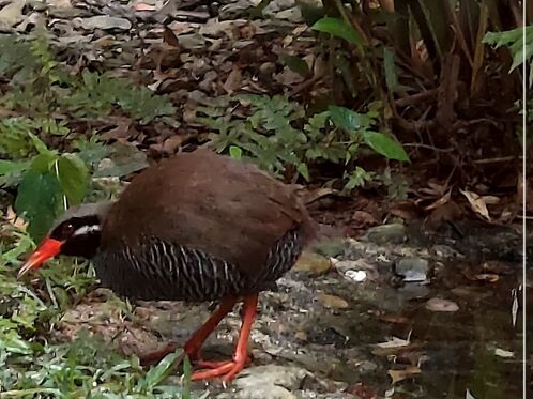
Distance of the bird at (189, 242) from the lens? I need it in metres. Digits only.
1.67
